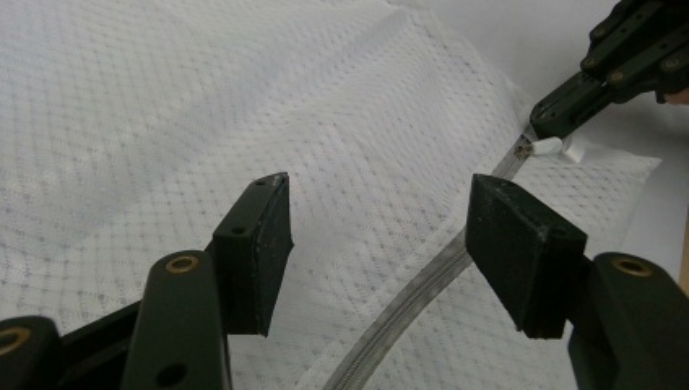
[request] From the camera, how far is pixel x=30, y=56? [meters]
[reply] 0.165 m.
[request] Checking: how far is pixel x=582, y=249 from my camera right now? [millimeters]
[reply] 73 mm.
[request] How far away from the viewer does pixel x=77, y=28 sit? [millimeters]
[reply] 178 mm.
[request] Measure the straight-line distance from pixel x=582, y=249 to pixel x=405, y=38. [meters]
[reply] 0.205 m.
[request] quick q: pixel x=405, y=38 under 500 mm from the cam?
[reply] Yep.
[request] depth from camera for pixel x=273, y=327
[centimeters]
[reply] 14.1 cm.
